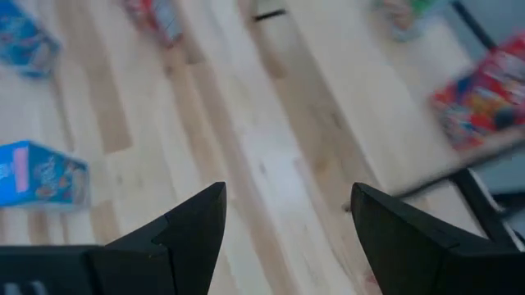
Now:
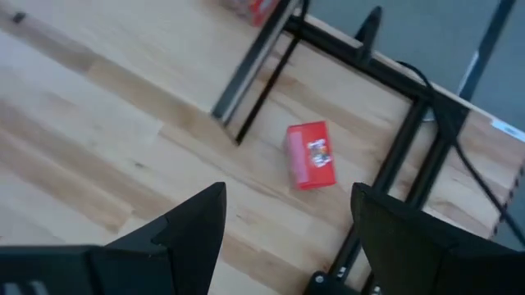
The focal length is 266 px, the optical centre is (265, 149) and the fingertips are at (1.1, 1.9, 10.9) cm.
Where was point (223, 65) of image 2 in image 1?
[415, 162]
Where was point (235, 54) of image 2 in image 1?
[429, 161]
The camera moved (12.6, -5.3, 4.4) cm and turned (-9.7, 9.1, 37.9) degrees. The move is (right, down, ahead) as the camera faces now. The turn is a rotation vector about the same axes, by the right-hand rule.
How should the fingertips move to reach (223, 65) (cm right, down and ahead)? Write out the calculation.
In image 1: (415, 162)
Lens distortion: small
Corrected for the turn = (415, 162) rotated by (9.7, -9.1, -37.9) degrees = (334, 42)
Disparity in x = 334 - 223 = 111 px
Pixels from centre = 334 - 265 = 69 px
Depth = (focal length × move right - pixels from centre × move ahead) / disparity = (266 × 12.6 - 69 × 4.4) / 111 = (3351.6 - 303.6) / 111 = 3048 / 111 = 27.5 cm
Right of the camera = (x - centre x) × depth / focal length = (223 - 265) × 27.5 / 266 = -4.3 cm
Down from the camera = (y - centre y) × depth / focal length = (65 - 149) × 27.5 / 266 = -8.7 cm
Offset = (right, down, depth) - fingertips = (-4.3, -8.7, 27.5) - (1.1, 1.9, 10.9) = (-5.4, -10.6, 16.6) cm
Between the fingers? no
